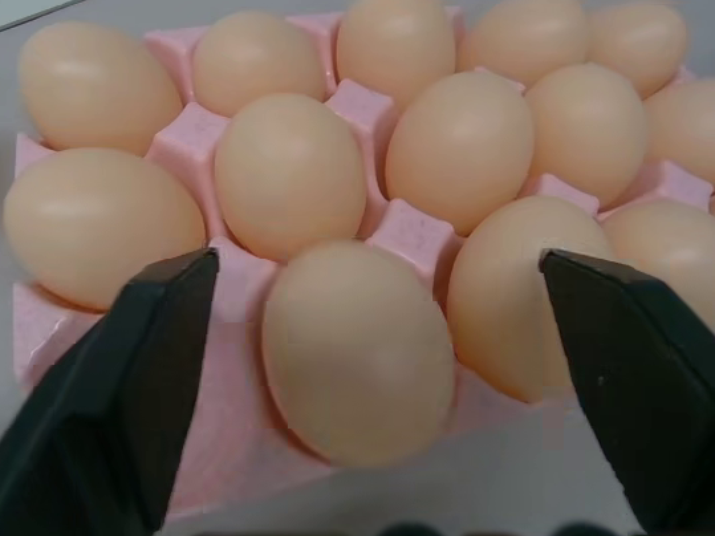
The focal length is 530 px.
Any idea how wide the egg at <358, 357> is? Roughly is fine. -> 4 cm
